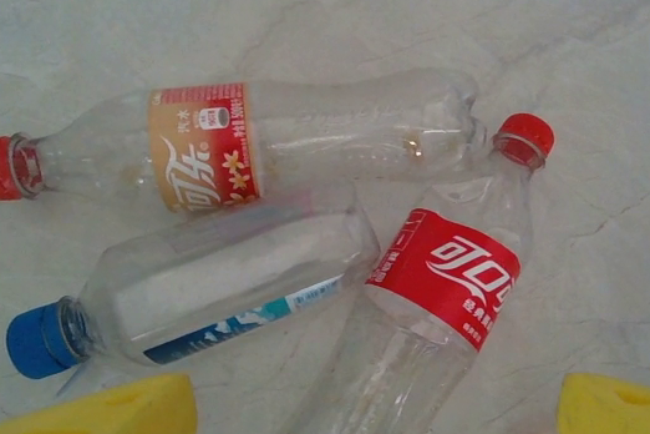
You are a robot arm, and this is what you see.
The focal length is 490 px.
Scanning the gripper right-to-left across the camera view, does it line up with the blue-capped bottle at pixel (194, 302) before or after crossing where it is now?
After

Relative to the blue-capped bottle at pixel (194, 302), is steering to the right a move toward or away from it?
Away from

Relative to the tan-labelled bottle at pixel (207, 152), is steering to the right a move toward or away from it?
Away from

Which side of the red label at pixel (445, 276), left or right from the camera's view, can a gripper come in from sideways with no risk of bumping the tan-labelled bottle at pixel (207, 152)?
Right

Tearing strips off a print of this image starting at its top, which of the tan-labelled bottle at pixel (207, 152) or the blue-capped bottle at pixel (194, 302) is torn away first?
The tan-labelled bottle

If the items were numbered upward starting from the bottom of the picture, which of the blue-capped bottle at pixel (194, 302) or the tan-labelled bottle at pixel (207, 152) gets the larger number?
The tan-labelled bottle

